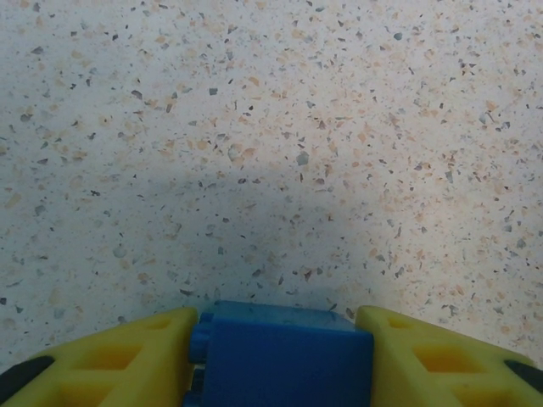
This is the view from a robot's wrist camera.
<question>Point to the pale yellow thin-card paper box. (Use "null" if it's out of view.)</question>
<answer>null</answer>
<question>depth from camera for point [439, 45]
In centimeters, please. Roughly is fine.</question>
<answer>about 13 centimetres</answer>
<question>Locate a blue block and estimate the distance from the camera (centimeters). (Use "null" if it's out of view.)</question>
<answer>[284, 360], 8 centimetres</answer>
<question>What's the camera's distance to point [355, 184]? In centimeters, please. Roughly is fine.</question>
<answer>about 12 centimetres</answer>
